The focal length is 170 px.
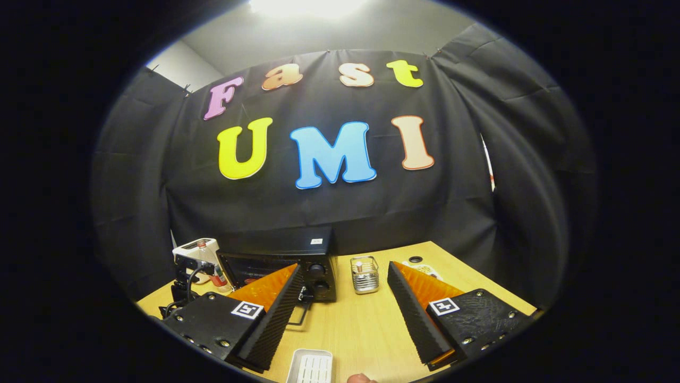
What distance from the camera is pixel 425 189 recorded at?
0.698m

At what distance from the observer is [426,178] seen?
2.289 feet

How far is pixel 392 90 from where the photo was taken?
70.2 centimetres

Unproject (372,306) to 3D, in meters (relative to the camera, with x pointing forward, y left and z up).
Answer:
(0.339, -0.075, -0.316)

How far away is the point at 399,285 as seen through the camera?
0.105 meters

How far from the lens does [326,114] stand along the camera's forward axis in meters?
0.701

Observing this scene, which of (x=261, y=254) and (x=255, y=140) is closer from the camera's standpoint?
(x=261, y=254)

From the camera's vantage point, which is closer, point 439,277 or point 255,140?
point 439,277

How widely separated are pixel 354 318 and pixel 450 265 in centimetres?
36.1

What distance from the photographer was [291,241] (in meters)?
0.445

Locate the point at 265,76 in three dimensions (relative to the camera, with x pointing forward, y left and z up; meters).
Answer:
(0.690, 0.449, 0.782)

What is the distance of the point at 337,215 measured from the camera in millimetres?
708

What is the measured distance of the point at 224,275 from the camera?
414 mm

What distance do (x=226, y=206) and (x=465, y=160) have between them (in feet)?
3.920

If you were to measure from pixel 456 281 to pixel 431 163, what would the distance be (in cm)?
56.8

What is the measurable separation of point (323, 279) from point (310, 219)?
371 millimetres

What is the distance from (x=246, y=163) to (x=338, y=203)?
475 mm

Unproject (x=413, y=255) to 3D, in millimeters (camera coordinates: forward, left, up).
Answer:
(581, -272, -263)

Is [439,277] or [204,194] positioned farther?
[204,194]

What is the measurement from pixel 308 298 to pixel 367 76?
3.639 ft

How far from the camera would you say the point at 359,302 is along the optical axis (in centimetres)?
36.3
